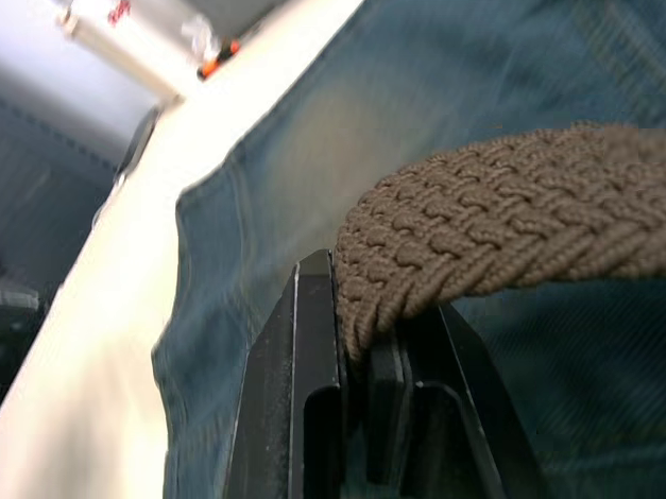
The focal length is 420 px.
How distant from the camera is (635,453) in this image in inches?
3.25

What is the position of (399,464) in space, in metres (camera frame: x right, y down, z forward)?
(0.010, 0.033, 0.064)

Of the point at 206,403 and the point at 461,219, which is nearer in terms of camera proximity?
the point at 461,219

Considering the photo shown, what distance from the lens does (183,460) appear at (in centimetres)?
19.5

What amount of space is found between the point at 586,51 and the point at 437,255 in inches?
5.15

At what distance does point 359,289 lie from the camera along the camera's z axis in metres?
0.066

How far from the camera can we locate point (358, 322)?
64mm

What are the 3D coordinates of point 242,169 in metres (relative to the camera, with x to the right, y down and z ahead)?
(-0.075, -0.066, 0.345)

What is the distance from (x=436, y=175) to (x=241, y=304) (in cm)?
17.2

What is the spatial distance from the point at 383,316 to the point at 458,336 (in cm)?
1.4

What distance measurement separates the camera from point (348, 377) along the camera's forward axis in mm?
64

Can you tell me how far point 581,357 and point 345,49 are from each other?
11.19 inches

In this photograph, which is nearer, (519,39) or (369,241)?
(369,241)

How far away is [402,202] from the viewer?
0.071 m

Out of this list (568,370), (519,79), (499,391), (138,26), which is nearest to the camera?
(499,391)

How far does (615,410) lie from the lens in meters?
0.087

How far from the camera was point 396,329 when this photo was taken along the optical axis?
2.51 inches

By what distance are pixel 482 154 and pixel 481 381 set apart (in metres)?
0.038

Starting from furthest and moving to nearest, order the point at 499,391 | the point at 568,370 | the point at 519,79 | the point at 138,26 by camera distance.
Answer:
the point at 138,26
the point at 519,79
the point at 568,370
the point at 499,391

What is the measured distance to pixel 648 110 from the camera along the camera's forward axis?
4.65 inches

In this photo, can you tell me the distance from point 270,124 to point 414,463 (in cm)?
32.4

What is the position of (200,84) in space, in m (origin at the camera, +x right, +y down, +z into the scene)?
(-0.220, -0.274, 0.684)

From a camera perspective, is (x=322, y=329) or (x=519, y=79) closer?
(x=322, y=329)
